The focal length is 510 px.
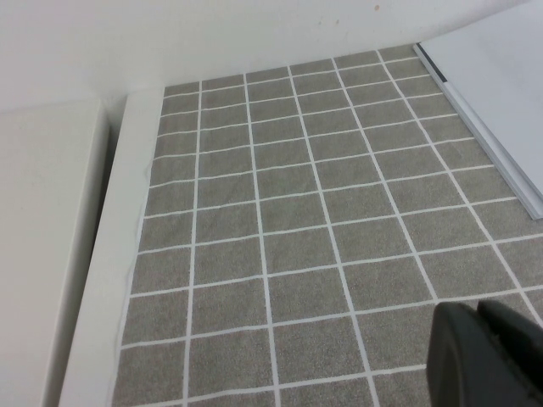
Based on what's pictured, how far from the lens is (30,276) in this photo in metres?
0.389

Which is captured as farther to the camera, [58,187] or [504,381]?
[58,187]

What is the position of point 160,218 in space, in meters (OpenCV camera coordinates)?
(-0.087, 0.006, 0.415)

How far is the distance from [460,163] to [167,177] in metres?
0.245

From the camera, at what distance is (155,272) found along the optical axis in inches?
14.65

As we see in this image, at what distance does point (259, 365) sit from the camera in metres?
0.303

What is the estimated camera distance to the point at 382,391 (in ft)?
0.933

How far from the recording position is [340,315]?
0.319 meters

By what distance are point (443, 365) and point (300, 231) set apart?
10.93 inches

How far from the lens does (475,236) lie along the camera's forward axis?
348 millimetres

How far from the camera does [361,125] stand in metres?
0.465

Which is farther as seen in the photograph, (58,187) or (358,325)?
(58,187)

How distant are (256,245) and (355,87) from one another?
22.5cm

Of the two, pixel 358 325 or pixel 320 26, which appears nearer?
pixel 358 325

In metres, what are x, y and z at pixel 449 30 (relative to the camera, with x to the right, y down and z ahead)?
(0.194, -0.194, 0.556)

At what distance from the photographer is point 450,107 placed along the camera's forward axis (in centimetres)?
46.1

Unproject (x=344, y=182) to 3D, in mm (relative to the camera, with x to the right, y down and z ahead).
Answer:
(61, -22, 412)

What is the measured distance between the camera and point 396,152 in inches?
16.89

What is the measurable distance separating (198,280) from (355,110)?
23.0cm

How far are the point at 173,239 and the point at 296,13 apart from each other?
0.278 m

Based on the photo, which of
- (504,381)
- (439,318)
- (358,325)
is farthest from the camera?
(358,325)

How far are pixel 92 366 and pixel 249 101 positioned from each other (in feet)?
1.012

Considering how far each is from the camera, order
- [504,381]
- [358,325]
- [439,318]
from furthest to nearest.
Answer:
[358,325] → [439,318] → [504,381]
